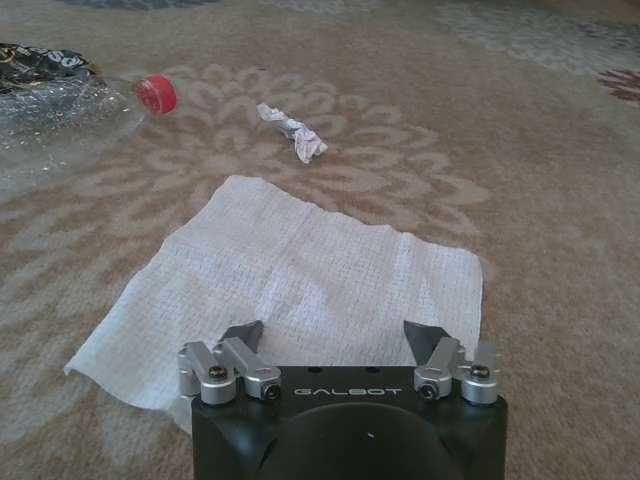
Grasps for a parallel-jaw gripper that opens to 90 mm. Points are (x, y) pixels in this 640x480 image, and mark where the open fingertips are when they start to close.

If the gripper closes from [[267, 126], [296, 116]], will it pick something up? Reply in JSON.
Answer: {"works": false, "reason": "finger_hits_object"}

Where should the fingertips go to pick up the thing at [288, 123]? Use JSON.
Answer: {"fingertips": [[265, 145], [321, 128]]}

